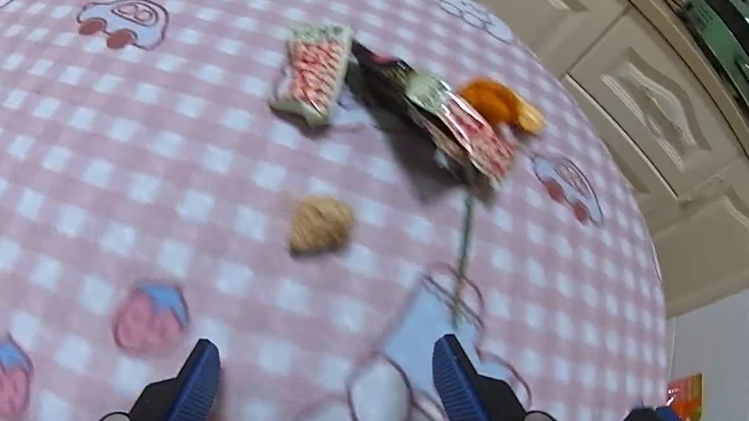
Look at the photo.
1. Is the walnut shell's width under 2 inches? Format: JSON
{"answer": true}
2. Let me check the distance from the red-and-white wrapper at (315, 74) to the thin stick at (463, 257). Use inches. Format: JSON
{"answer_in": 4.4}
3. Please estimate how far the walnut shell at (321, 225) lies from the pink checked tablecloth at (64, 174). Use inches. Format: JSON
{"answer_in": 4.5}
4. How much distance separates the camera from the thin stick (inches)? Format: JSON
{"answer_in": 7.1}
